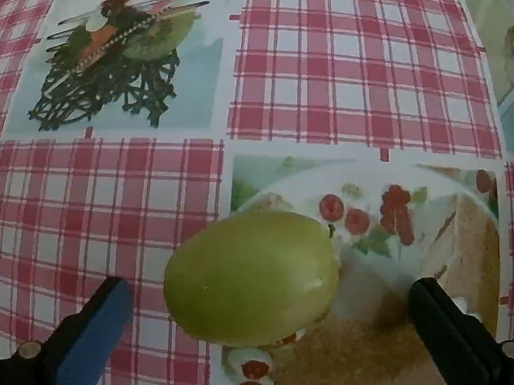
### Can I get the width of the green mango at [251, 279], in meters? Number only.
0.049

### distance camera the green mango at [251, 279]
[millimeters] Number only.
80

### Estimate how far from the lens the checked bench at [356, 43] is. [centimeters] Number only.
13.7

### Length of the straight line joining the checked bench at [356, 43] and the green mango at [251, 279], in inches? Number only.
4.5

